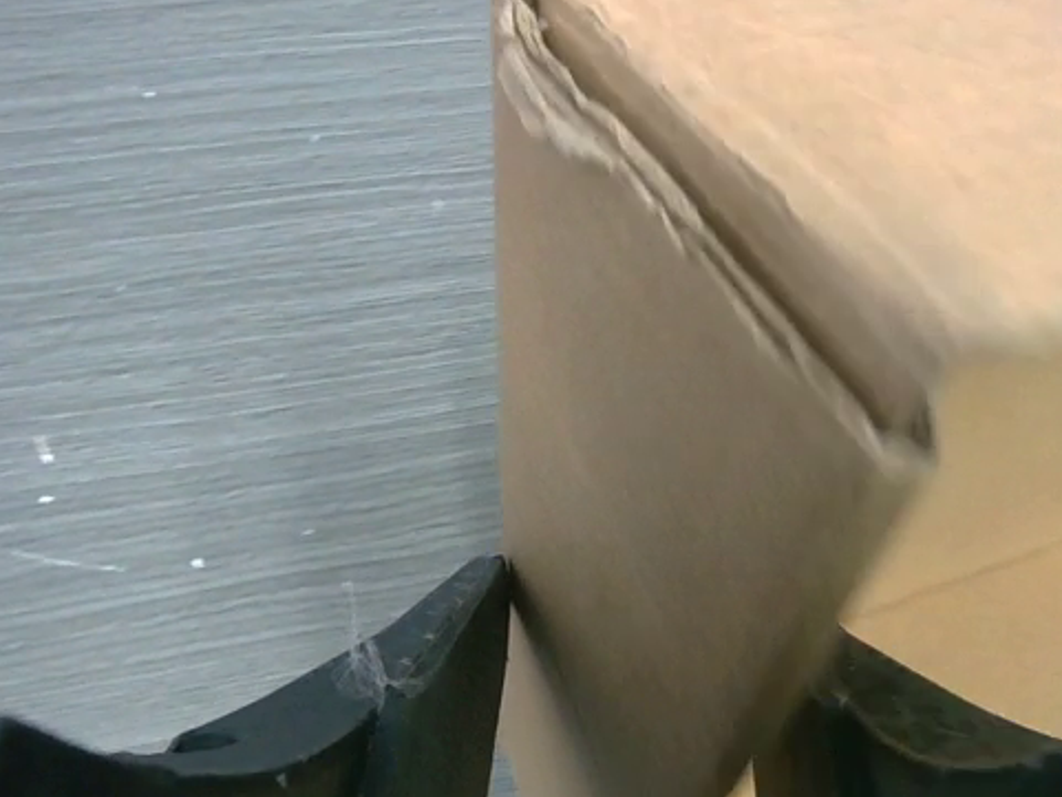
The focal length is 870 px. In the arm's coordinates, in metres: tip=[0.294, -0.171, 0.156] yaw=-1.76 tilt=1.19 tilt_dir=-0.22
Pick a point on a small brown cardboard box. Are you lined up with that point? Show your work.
Small brown cardboard box: pixel (919, 252)
Spot straight below the gripper: (615, 575)
Gap right in the image ≈ 0.018 m
Gap up in the image ≈ 0.012 m
Image right, in the arm's axes = (cos(yaw), sin(yaw)) = (cos(-1.76), sin(-1.76)) = (-0.188, -0.982)
Image up, in the arm's axes = (-sin(yaw), cos(yaw)) = (0.982, -0.188)
Move = gap right · image right + gap up · image up = 0.018 · (-0.188, -0.982) + 0.012 · (0.982, -0.188) = (0.008, -0.020) m
Goal = tip + move = (0.294, -0.171) + (0.008, -0.020) = (0.302, -0.191) m
Length of the move = √(0.008² + (-0.020)²) = 0.022 m
Lined up (within 0.02 m)? 0.022 ≥ 0.02, so no
